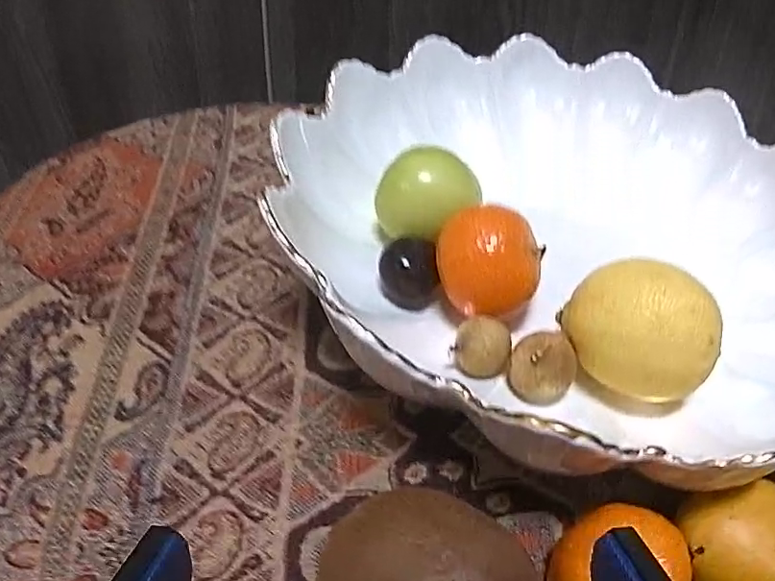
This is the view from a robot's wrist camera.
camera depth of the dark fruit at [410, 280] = 237 mm
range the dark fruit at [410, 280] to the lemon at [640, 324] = 93 mm
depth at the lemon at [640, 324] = 194 mm
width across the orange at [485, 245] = 41 mm
